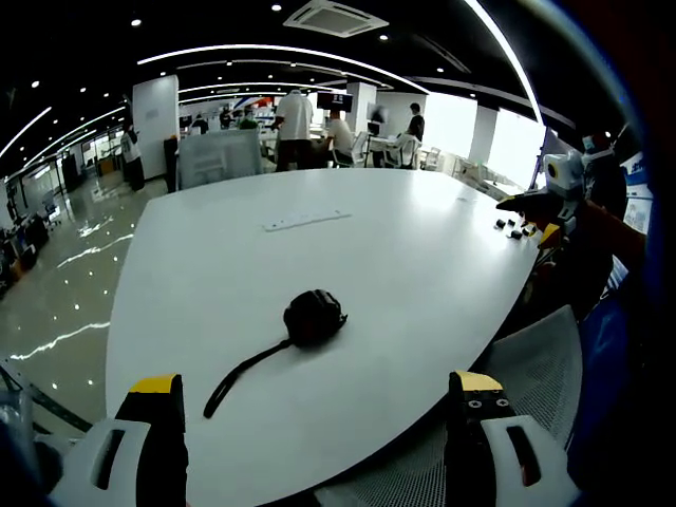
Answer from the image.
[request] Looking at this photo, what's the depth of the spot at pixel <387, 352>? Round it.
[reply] It's about 13 in away.
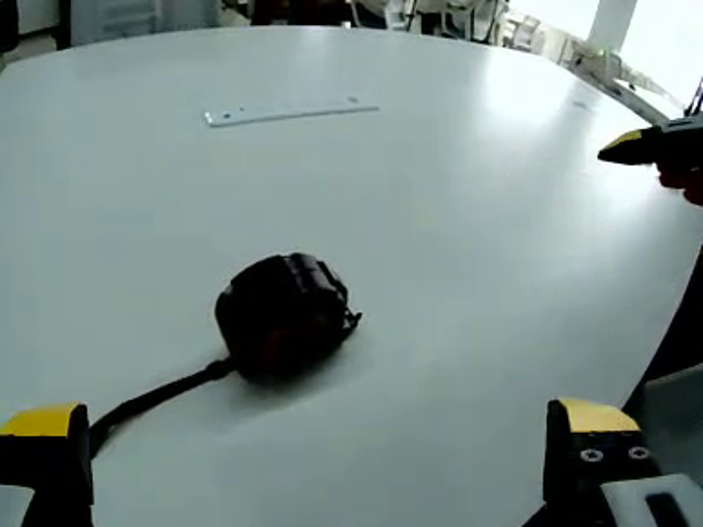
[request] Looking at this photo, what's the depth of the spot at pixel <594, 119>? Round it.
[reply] It's about 38 in away.
